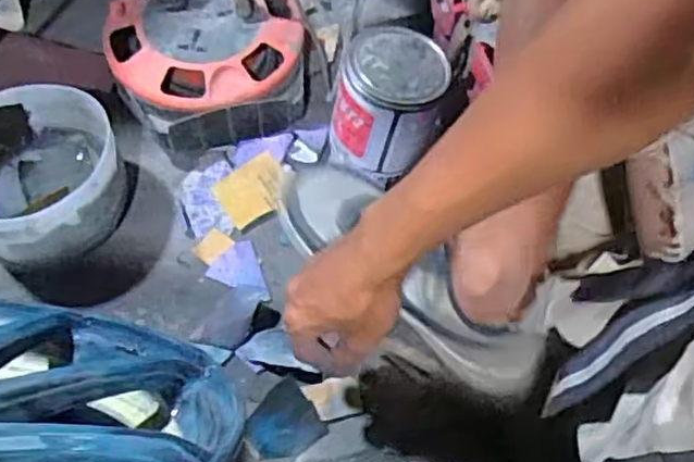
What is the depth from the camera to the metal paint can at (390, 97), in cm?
73.1
